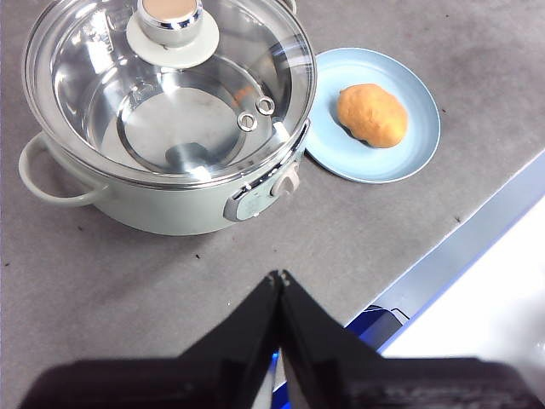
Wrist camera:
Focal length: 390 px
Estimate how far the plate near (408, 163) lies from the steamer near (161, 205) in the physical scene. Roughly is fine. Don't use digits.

Thirty-two centimetres

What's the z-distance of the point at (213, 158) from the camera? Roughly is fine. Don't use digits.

Forty centimetres

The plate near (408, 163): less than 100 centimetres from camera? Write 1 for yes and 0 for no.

1

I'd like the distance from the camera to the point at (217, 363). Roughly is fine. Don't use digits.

Six centimetres

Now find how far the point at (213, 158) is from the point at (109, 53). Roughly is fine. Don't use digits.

Fourteen centimetres

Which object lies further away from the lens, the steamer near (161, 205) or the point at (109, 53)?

The point at (109, 53)

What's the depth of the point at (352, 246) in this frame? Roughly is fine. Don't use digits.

Forty-four centimetres

